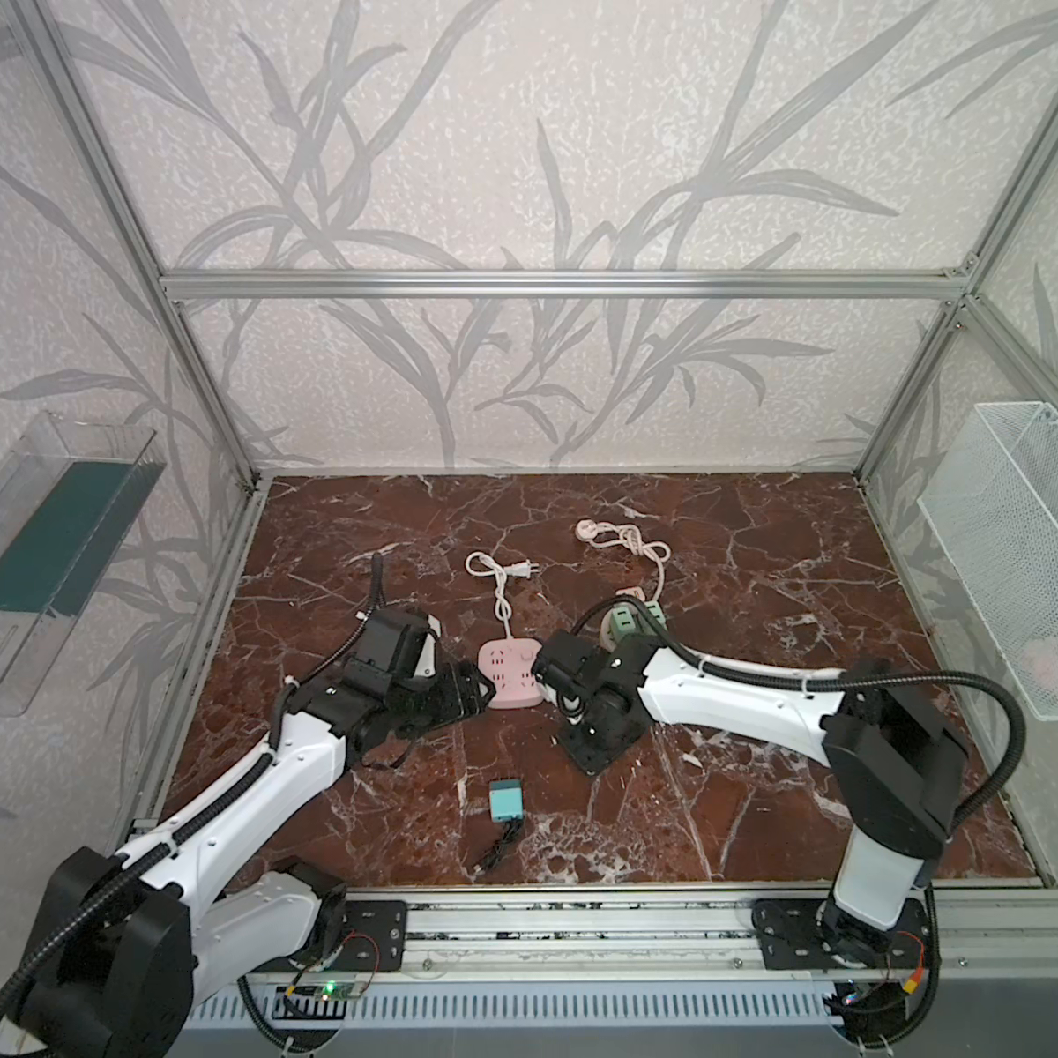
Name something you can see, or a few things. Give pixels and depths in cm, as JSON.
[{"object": "aluminium front rail", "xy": [996, 934], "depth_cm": 76.9}, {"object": "beige power strip cable", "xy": [597, 532], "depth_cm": 112.6}]
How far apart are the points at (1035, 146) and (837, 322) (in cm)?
30.8
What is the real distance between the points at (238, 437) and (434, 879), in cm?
83.4
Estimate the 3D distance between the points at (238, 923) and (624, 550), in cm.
75.2
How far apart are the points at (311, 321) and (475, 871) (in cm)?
83.7
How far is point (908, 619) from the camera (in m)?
1.04
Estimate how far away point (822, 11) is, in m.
0.74
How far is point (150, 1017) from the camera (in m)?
0.40
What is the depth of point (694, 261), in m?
0.97
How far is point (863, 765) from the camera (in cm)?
45.8
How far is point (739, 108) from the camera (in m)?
0.82
